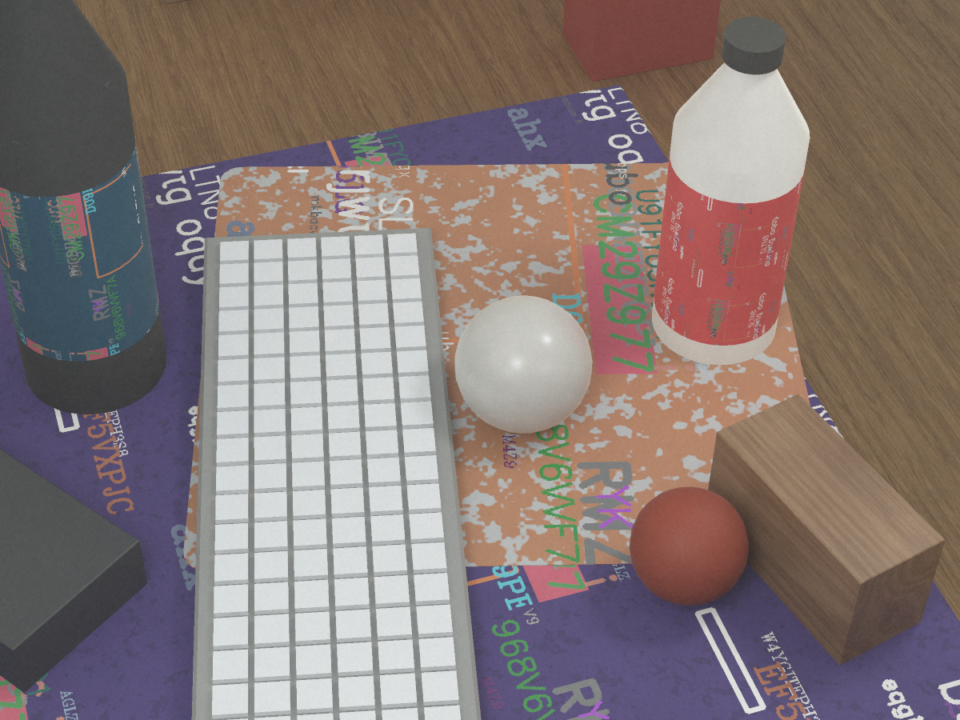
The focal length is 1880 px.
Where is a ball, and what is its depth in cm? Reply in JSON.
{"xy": [689, 546], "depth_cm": 87.3}
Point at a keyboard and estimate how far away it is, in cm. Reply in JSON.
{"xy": [328, 486], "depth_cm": 94.4}
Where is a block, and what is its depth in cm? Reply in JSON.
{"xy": [826, 528], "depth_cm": 86.6}
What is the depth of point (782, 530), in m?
0.888
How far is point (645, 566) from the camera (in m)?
0.886
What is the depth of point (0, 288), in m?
1.063
